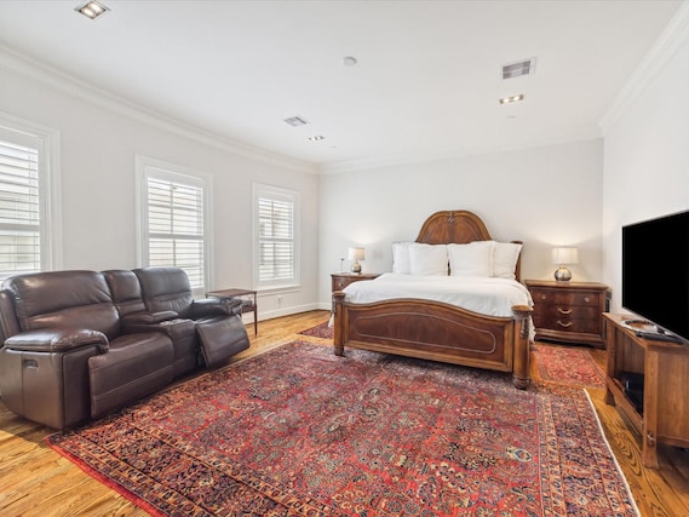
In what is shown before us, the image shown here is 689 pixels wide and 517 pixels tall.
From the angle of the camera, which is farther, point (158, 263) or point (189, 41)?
point (158, 263)

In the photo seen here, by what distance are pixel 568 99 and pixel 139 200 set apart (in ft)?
16.1

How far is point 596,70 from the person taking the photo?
280 centimetres

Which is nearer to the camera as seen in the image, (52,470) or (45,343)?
(52,470)

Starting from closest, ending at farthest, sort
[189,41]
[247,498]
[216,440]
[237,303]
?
1. [247,498]
2. [216,440]
3. [189,41]
4. [237,303]

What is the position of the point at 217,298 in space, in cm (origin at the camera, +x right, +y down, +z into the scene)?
(-158, 50, 398)

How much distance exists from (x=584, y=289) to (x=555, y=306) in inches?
14.7

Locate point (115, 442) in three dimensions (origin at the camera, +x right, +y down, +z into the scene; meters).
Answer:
(-1.40, 1.13, 1.96)

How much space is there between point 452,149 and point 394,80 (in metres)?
2.39

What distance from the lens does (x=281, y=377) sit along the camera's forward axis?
9.57 ft

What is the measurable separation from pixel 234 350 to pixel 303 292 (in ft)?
9.32

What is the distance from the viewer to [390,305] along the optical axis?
3.29 meters

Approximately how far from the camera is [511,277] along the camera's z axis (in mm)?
4337

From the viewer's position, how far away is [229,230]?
4.74m

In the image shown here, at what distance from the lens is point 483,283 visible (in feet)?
11.2

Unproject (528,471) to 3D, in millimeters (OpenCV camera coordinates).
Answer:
(974, 1127, 1648)

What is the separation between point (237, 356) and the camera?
352 centimetres

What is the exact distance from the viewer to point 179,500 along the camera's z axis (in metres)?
1.50

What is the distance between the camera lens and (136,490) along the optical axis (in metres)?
1.56

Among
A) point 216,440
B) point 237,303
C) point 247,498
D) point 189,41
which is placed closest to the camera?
point 247,498

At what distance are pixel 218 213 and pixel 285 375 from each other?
8.85 ft

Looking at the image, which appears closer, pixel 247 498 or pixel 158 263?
pixel 247 498

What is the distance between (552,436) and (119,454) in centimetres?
261
